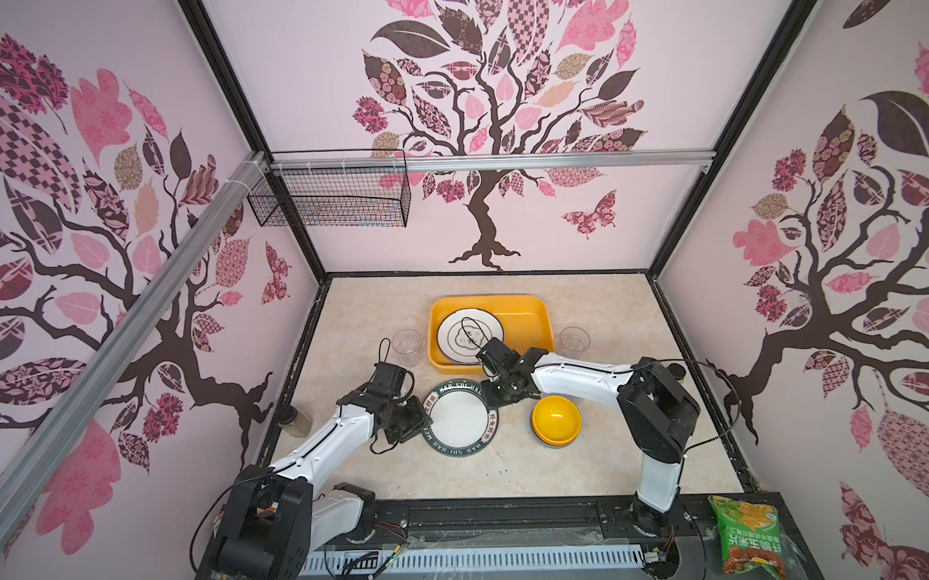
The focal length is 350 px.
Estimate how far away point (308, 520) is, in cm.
44.4
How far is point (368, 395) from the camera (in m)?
0.656
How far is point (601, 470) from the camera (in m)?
0.833
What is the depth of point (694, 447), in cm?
52.0
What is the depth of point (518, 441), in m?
0.875
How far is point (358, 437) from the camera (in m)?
0.578
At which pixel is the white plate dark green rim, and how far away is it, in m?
(464, 425), 0.885 m
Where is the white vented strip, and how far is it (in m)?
(525, 560), 0.720 m
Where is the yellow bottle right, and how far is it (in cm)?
(675, 368), 87.9 cm
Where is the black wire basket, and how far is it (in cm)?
(360, 197), 81.3 cm
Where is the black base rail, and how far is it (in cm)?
(589, 522), 76.5 cm
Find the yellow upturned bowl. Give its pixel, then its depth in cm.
(556, 421), 87.0 cm
